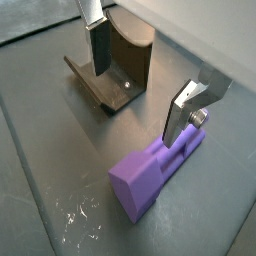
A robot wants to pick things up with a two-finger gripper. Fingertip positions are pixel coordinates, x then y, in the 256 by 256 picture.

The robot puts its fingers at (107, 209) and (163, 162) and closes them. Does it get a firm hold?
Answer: Yes

